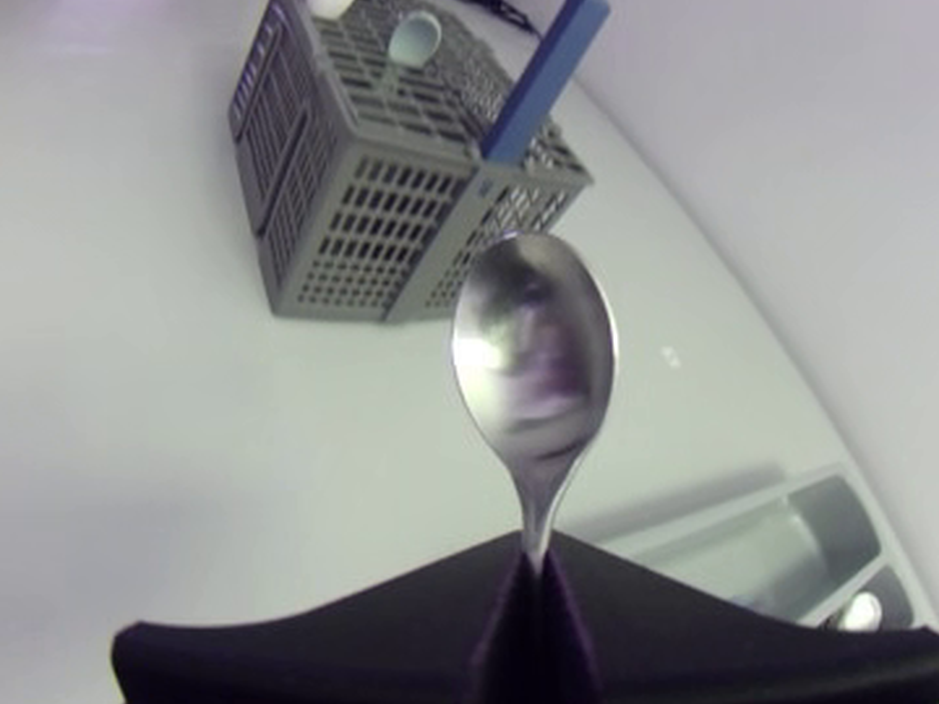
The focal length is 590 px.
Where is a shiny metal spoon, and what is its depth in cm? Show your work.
Location: (533, 337)
Opposite edges: (476, 423), (614, 367)
Span in pixels = sqrt((614 - 476)**2 + (423 - 367)**2) = 149 px
Real span ~ 2.4 cm
Depth = focal length * real span / span in pixels = 590 * 2.4 / 149 = 9.5 cm
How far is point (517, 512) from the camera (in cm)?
30.5
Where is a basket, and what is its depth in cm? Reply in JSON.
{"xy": [400, 160], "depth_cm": 23.2}
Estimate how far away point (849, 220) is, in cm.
61.9
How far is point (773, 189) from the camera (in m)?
0.688
